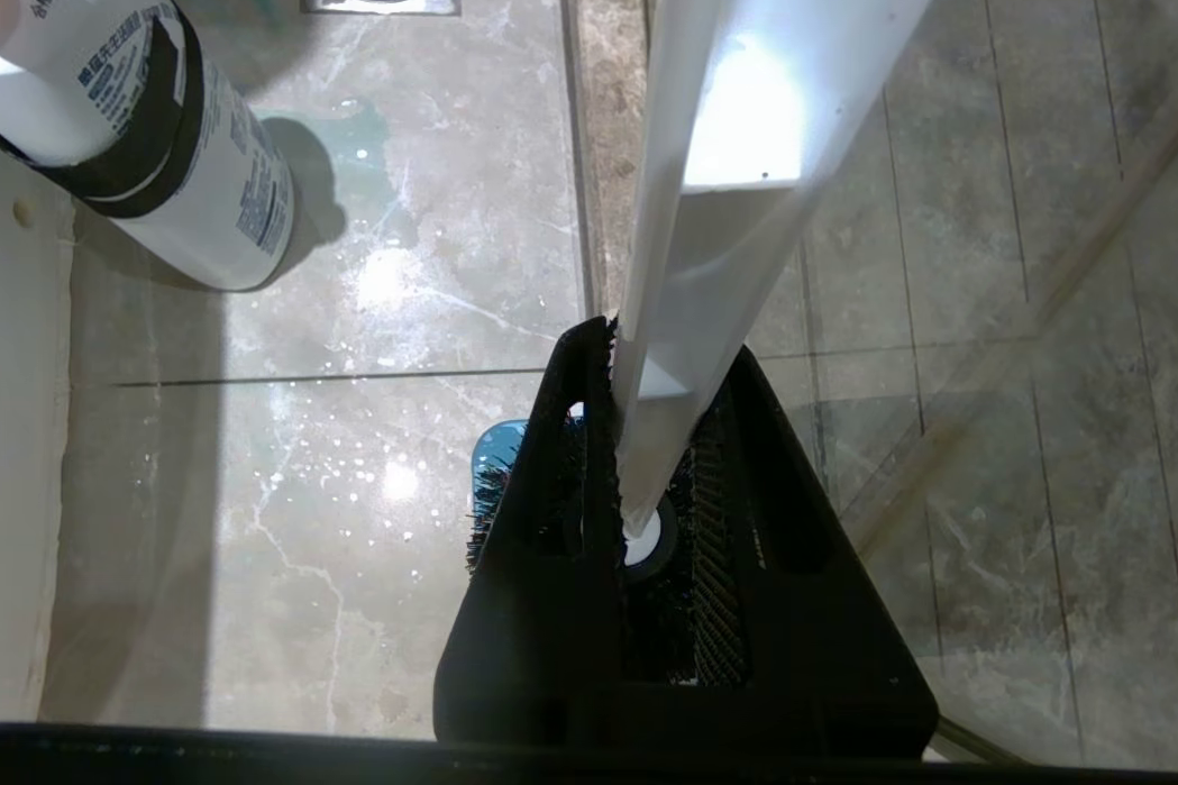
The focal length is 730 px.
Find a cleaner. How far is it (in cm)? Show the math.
Pixel: (126, 122)
Endpoints: (31, 167), (183, 15)
Size in pixels = sqrt((183 - 31)^2 + (167 - 15)^2) = 215 px
True size ≈ 8.3 cm
Depth = focal length * true size / size in pixels = 730 * 8.3 / 215 = 28.2 cm
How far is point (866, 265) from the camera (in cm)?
45.5
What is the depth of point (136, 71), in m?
0.26
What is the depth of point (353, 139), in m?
0.45
